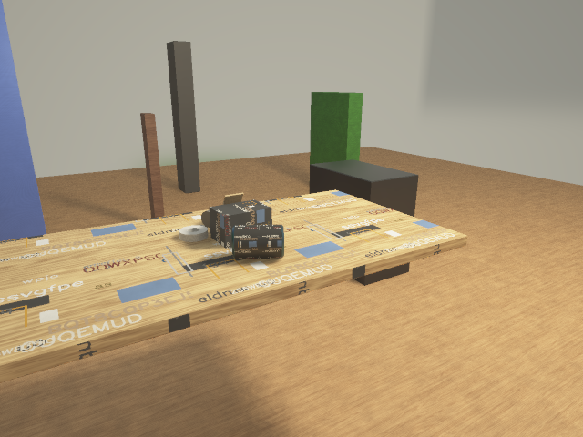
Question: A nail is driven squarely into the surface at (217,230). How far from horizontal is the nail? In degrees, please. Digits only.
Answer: 0

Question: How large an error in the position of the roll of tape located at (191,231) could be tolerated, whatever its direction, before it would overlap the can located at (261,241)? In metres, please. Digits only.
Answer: 0.116

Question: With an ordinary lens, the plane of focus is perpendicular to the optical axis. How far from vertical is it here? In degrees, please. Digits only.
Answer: 18

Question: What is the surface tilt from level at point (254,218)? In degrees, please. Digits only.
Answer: 90

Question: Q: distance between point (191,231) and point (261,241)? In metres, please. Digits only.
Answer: 0.261

